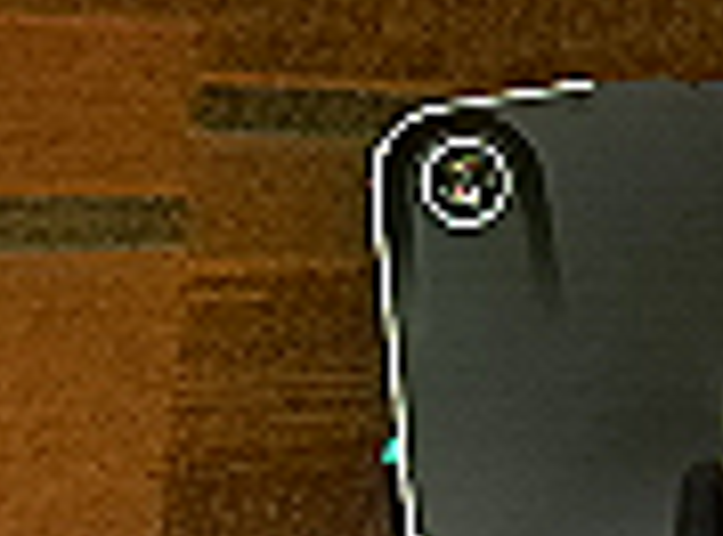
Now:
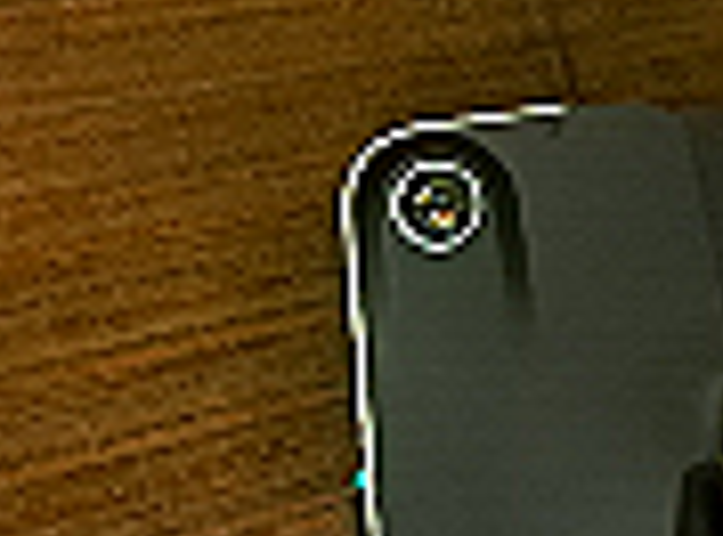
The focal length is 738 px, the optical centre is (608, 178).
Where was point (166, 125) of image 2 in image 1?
out of view
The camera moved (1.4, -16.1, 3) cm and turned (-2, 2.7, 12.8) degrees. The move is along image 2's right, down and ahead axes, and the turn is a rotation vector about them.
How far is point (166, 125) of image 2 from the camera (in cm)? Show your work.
Match in image 1: out of view, so can't triangulate
Depth by eye ≈ 70.1 cm
